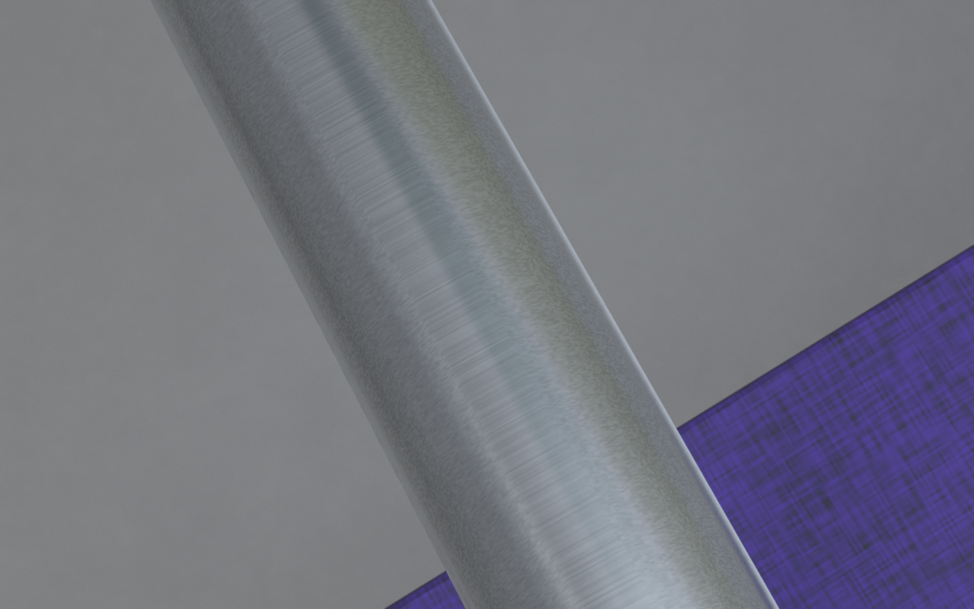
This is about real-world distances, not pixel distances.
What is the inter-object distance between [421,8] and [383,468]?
5.064 ft

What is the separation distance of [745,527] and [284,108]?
63.2 centimetres

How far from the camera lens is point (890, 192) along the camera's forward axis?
207.6 centimetres

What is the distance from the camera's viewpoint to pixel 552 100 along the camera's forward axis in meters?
2.078

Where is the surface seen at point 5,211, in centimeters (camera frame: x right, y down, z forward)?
(-31.5, -6.1, 207.6)

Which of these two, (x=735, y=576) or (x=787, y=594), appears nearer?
(x=735, y=576)

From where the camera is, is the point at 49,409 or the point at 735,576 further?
the point at 49,409

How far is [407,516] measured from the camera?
2.069m

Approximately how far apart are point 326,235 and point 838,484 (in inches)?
25.25

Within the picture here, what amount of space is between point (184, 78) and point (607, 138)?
0.919 feet

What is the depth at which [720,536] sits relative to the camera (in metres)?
0.487

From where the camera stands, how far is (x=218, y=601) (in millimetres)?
2068

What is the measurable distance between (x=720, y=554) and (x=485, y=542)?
0.119ft

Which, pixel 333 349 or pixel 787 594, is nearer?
pixel 333 349

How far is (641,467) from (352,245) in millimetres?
62

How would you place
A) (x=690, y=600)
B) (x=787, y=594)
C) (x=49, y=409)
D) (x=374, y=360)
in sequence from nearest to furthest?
(x=690, y=600)
(x=374, y=360)
(x=787, y=594)
(x=49, y=409)

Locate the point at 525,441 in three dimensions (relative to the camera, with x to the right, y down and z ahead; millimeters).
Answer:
(6, 21, 488)

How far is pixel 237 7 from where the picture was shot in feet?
1.747

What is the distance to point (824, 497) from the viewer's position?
1133mm

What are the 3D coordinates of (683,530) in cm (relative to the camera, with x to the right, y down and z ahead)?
(3.0, 3.4, 48.3)

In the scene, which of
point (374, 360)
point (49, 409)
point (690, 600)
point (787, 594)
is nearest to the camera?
point (690, 600)

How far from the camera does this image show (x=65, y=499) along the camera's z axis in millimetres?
2070

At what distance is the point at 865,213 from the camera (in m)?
2.076
